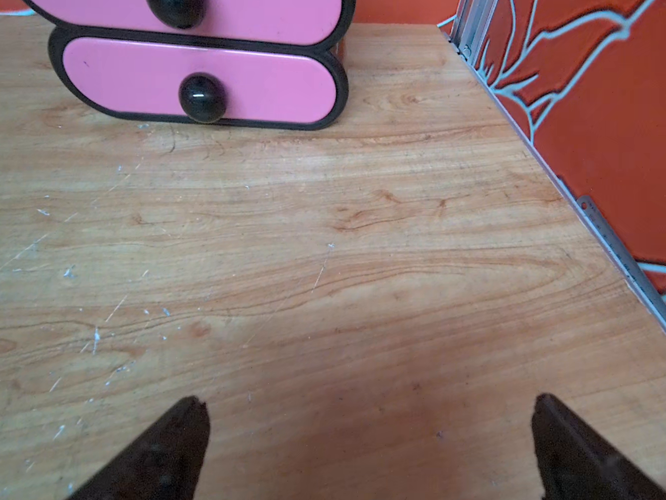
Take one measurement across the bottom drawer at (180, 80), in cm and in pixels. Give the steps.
Actual size ≈ 19.7 cm
Edge pixels: (55, 69), (346, 95)
Size in pixels = √((346 - 55)² + (95 - 69)²) = 292 px
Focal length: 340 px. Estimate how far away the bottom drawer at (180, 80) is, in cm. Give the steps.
Distance from the camera = focal length × actual size / size in pixels = 340 × 19.7 / 292 = 22.9 cm
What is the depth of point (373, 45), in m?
0.398
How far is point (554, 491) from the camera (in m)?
0.085
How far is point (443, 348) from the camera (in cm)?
18.2
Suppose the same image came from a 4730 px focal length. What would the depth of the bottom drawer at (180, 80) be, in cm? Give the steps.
Distance from the camera = focal length × actual size / size in pixels = 4730 × 19.7 / 292 = 319.1 cm
